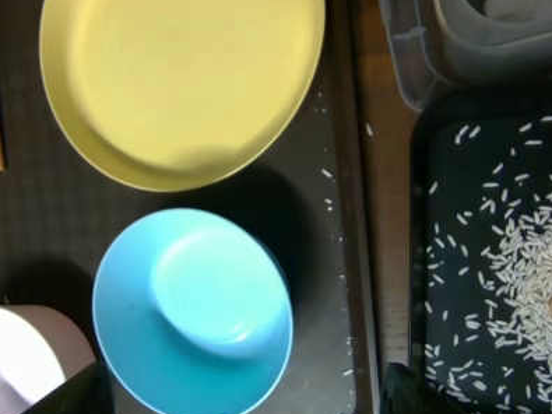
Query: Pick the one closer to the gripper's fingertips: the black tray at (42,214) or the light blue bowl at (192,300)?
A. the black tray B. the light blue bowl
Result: B.
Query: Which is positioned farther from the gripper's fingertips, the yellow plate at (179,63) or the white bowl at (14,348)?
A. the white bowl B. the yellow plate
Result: A.
